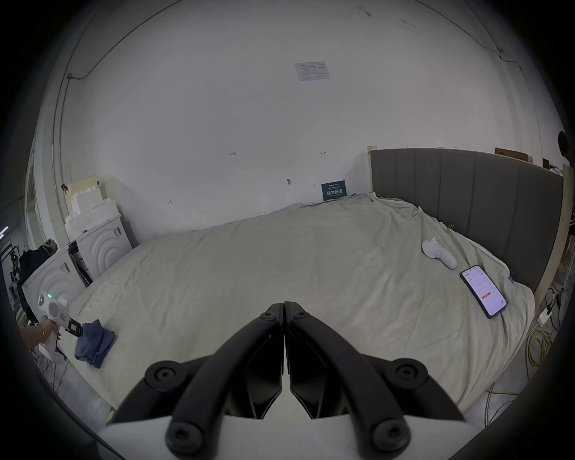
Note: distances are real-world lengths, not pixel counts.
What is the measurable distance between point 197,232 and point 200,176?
414 millimetres

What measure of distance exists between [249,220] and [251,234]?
256 millimetres

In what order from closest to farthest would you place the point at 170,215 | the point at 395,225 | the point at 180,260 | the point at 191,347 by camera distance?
1. the point at 191,347
2. the point at 395,225
3. the point at 180,260
4. the point at 170,215

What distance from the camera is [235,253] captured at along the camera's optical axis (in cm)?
67.9

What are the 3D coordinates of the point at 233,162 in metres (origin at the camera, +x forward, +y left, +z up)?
(1.087, 0.378, 0.473)

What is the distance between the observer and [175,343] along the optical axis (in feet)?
0.974

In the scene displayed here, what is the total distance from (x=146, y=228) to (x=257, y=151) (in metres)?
1.251

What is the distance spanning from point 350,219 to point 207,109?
1.193m

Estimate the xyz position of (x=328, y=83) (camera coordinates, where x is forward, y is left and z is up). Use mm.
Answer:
(880, -289, 1032)

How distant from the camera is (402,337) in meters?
0.233

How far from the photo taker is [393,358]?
203 mm

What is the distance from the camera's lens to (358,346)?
0.251 meters

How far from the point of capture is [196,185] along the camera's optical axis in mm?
1133

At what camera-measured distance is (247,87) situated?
0.883m

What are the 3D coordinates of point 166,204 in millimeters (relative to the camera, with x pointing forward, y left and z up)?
(1175, 1012, 215)

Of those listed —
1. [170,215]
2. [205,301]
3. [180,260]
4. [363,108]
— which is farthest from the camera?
[170,215]

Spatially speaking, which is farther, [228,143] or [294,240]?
[228,143]

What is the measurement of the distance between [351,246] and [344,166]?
2.590 ft

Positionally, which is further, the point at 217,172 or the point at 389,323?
the point at 217,172

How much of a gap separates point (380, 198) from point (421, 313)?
28.70 inches

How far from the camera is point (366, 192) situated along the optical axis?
1.177 meters

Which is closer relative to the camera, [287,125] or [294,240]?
[294,240]

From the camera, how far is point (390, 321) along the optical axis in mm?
274
